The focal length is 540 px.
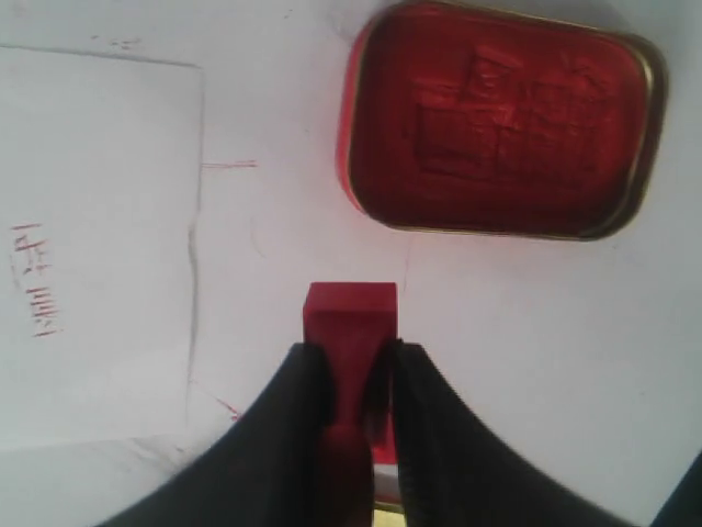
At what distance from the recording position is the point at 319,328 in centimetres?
11.0

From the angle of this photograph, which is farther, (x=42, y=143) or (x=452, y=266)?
(x=452, y=266)

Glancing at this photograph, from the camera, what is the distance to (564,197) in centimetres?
23.5

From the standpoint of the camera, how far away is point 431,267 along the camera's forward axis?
23.4 centimetres

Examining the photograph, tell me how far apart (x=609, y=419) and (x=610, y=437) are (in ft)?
0.034

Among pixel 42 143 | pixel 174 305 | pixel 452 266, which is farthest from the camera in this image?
pixel 452 266

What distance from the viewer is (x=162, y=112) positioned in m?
0.196

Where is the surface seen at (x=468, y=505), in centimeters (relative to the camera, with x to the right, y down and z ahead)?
(1.4, 3.0, 6.2)

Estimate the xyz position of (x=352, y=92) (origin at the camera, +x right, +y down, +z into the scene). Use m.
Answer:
(0.001, -0.054, 0.200)

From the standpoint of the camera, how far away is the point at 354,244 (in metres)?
0.223

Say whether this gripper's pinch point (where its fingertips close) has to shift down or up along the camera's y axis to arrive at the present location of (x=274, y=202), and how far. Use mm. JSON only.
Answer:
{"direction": "up", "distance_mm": 46}

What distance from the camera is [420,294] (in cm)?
23.5

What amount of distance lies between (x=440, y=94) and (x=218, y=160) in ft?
0.294

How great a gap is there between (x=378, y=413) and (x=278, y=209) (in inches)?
5.34

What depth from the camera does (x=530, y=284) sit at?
0.249m

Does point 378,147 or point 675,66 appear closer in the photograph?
point 378,147

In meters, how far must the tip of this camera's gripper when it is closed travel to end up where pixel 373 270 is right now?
0.110

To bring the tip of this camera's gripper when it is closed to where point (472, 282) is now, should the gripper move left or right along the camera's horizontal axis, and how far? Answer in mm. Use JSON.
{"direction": "right", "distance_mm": 53}

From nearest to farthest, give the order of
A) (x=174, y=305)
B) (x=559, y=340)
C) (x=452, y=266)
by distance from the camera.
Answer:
(x=174, y=305)
(x=452, y=266)
(x=559, y=340)

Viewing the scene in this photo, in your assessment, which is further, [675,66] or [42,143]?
[675,66]

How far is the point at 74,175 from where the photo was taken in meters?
0.193

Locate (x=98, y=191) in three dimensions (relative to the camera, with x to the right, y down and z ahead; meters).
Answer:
(-0.090, -0.017, 0.195)

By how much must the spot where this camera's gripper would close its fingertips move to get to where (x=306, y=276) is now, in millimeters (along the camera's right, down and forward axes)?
(-19, -17, 101)

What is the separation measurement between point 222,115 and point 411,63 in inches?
2.92

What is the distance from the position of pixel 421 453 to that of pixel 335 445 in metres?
0.012

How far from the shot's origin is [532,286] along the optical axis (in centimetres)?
25.0
